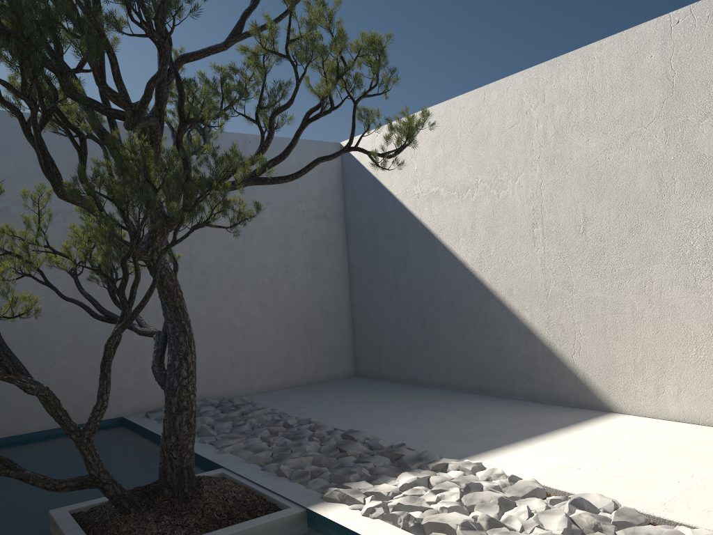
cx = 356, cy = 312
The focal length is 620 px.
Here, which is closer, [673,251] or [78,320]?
[673,251]

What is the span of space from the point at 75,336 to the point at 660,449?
15.6 ft

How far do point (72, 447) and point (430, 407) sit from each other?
2924 millimetres

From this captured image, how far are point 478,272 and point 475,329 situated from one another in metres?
0.54

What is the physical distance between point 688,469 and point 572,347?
1732mm

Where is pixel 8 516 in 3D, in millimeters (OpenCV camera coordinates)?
(-1910, 1122, 3382)

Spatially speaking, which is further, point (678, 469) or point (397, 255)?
point (397, 255)

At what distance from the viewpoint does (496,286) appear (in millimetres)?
5476

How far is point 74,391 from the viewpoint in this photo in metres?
5.52

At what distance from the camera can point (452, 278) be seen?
19.4ft

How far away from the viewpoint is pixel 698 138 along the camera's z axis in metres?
4.01

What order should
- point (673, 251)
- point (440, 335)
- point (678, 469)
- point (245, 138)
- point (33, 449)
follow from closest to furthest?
1. point (678, 469)
2. point (673, 251)
3. point (33, 449)
4. point (440, 335)
5. point (245, 138)

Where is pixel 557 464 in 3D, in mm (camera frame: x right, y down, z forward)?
(1143, 865, 3503)

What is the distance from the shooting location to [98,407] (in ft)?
9.19

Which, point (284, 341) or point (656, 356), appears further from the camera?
point (284, 341)

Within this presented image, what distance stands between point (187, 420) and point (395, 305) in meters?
3.88

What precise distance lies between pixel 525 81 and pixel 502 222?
1158 millimetres

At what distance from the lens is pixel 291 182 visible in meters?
6.83

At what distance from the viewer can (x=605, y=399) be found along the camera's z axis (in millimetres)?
4704

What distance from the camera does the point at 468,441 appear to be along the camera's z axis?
13.5 ft

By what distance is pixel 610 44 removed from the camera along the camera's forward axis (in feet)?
14.6

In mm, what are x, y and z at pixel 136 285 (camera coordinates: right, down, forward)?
(-918, -110, 2575)

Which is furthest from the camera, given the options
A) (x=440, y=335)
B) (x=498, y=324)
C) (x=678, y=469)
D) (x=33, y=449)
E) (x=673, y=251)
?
(x=440, y=335)
